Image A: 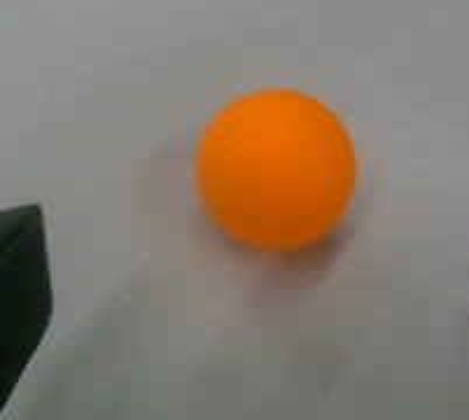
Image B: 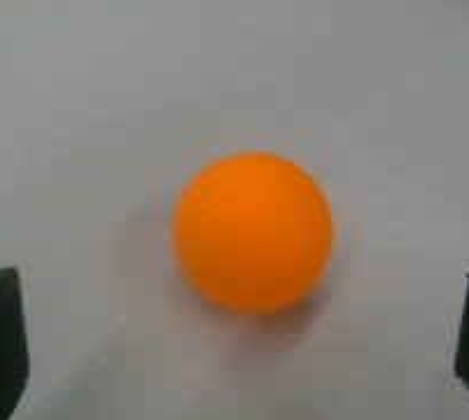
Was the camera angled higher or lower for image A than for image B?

lower

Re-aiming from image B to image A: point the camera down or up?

down

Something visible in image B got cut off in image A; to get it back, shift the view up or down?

up

